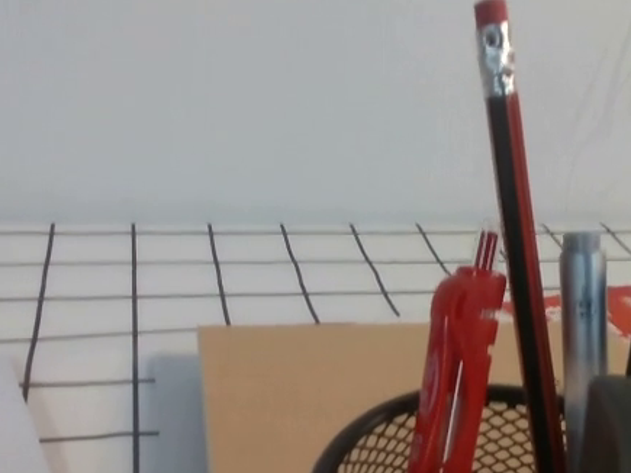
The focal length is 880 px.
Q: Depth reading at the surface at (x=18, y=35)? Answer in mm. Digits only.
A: 513
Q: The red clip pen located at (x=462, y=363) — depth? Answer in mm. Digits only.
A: 188
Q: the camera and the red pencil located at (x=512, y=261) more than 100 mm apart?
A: yep
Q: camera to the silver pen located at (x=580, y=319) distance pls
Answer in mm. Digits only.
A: 191
